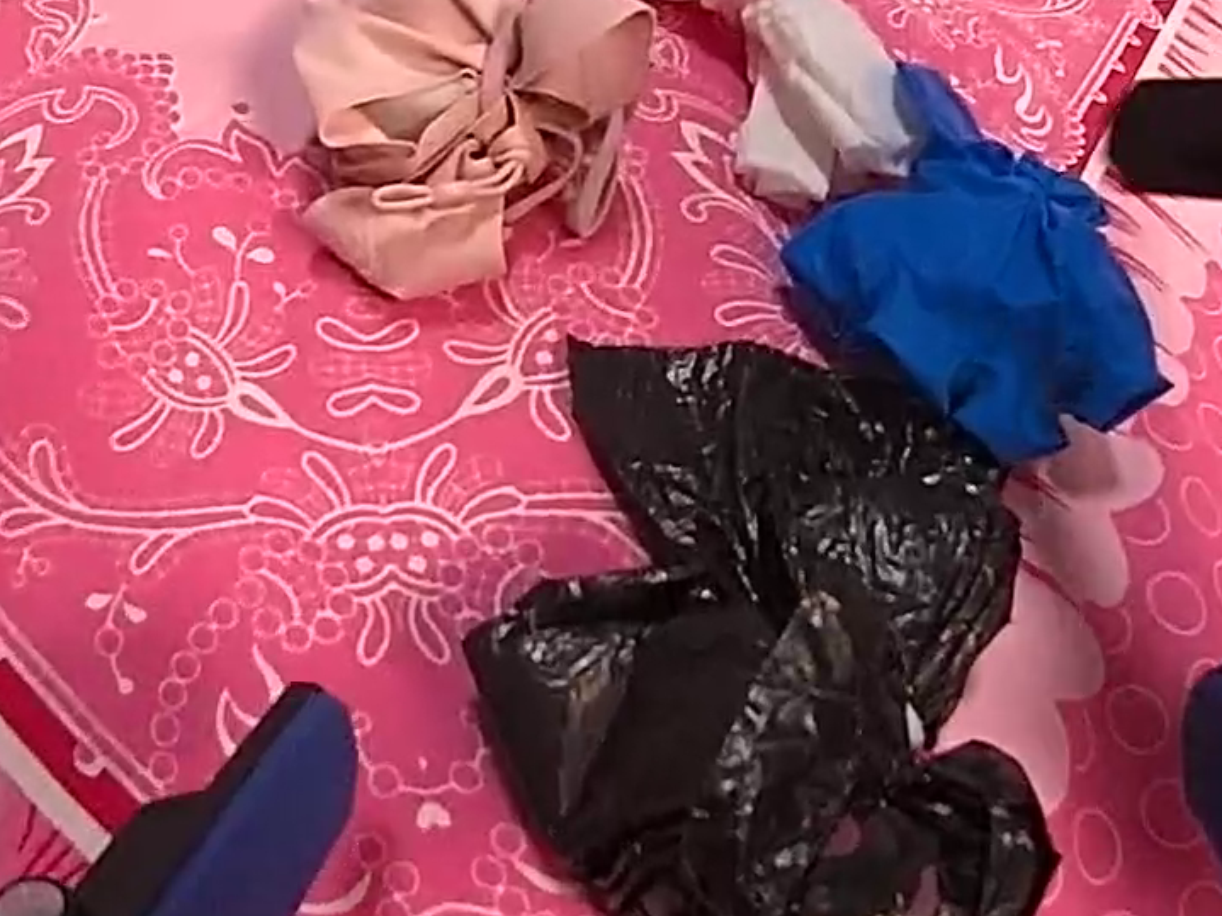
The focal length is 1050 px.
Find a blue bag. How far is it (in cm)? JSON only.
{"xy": [971, 294], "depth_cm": 19.7}
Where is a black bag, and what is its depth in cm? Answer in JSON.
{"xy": [767, 687], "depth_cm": 12.9}
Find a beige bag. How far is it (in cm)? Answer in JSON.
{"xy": [461, 124], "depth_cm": 18.6}
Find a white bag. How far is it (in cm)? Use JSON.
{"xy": [750, 5], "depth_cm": 25.3}
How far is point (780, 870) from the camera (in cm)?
11.8
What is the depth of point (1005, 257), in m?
0.200
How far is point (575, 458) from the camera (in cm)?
18.5
